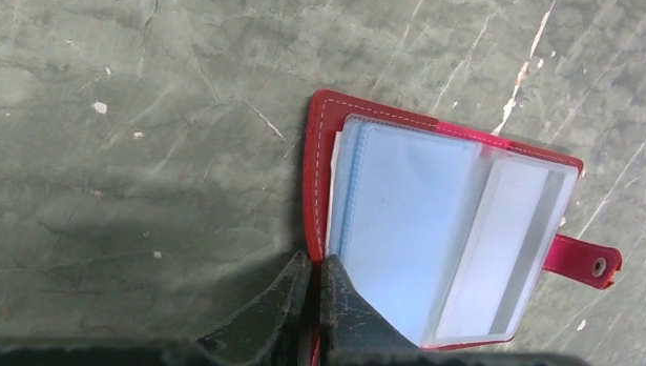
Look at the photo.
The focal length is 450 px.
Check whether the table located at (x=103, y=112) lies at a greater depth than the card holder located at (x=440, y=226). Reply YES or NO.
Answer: NO
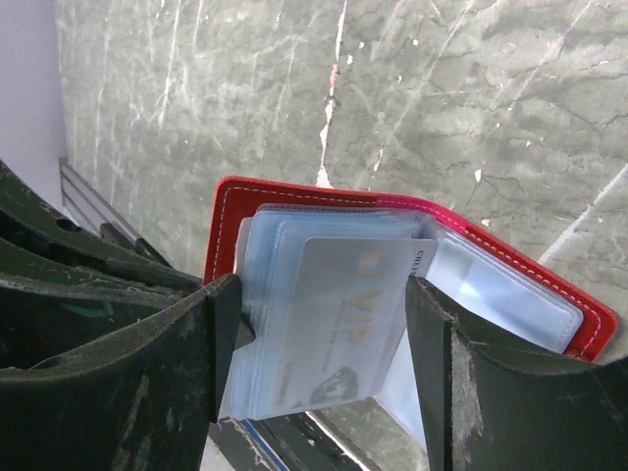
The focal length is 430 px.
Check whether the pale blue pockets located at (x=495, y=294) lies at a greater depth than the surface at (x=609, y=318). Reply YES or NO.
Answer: YES
